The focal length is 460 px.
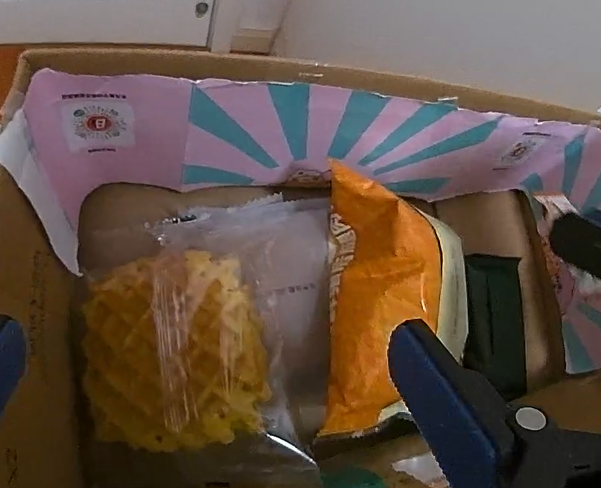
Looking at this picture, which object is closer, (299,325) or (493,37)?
(299,325)

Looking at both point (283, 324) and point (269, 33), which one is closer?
point (283, 324)

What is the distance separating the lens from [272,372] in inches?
6.97

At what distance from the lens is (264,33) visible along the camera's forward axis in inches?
47.94

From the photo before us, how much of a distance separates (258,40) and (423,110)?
46.65 inches

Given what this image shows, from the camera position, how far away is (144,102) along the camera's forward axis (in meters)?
0.16

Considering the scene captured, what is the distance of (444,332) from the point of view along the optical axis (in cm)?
18.6

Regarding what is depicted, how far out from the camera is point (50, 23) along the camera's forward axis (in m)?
1.00

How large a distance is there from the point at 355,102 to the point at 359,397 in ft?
0.38

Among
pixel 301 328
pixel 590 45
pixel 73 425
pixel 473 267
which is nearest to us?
pixel 73 425

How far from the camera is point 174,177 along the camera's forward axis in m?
0.21

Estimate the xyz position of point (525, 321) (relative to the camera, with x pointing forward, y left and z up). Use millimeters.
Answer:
(272, -149, -53)

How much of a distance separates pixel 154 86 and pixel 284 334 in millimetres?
112

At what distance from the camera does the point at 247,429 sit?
16.6 cm

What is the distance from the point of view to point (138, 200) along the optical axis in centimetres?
21.9

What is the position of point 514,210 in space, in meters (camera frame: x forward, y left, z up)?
(0.299, -0.152, 0.019)

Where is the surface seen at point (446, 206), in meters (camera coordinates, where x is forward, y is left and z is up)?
(0.279, -0.093, 0.022)

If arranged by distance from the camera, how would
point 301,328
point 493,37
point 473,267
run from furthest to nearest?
1. point 493,37
2. point 473,267
3. point 301,328

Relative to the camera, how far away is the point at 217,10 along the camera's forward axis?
109.0cm

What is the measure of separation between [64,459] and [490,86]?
18.66 inches

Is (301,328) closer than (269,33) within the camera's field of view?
Yes

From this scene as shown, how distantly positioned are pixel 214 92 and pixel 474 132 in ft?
0.42

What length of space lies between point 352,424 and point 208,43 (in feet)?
4.09
